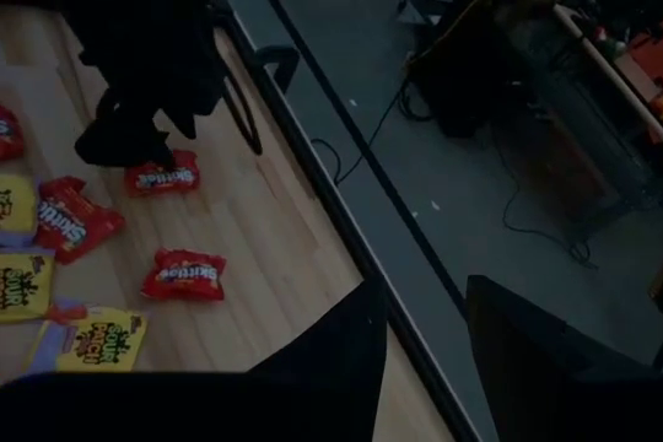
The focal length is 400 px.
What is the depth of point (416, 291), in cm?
176.2
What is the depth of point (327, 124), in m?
2.011
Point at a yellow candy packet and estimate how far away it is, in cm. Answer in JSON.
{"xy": [92, 344], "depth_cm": 35.9}
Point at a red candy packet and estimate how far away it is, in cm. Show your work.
Pixel: (183, 278)
Edge pixels: (182, 298), (184, 250)
Size in the image = sqrt((184 - 182)^2 + (298 - 250)^2) = 48 px
Physical size ≈ 5.5 cm
Depth = focal length * physical size / size in the image = 400 * 5.5 / 48 = 45.8 cm
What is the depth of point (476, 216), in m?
2.286
